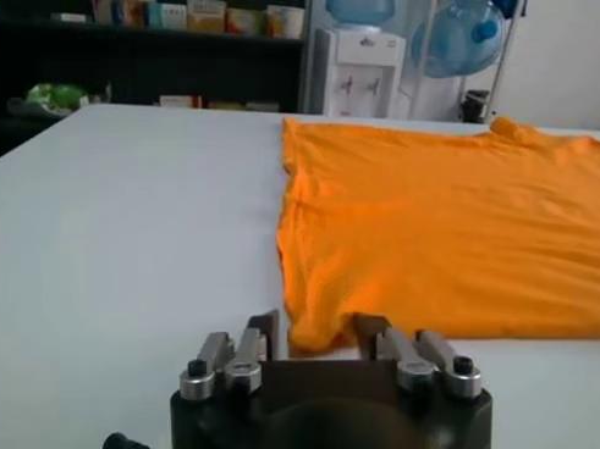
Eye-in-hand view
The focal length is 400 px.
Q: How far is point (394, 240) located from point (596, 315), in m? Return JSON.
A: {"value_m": 0.141}
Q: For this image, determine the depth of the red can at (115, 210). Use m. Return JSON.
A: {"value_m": null}
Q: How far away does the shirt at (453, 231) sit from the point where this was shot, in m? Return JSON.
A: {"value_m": 0.344}
